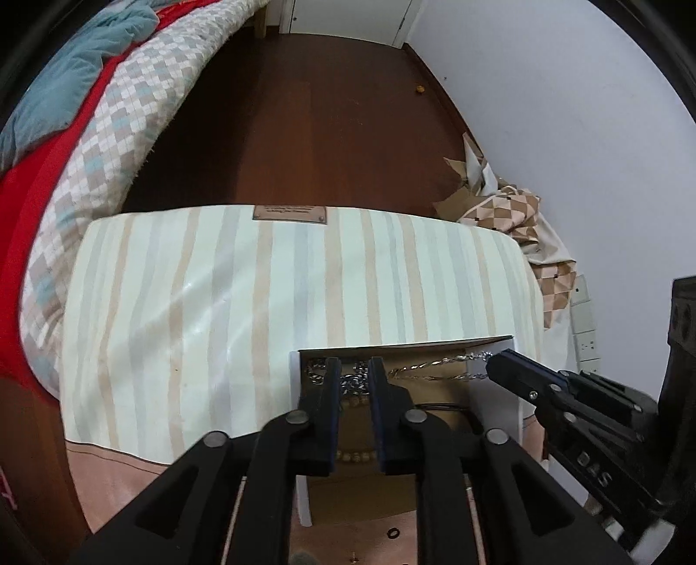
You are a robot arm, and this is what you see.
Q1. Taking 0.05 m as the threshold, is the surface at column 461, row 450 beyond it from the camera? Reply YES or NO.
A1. YES

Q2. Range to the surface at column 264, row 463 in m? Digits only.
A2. 0.057

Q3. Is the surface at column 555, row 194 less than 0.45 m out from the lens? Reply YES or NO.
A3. NO

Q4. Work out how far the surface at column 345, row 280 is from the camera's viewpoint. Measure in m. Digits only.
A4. 0.239

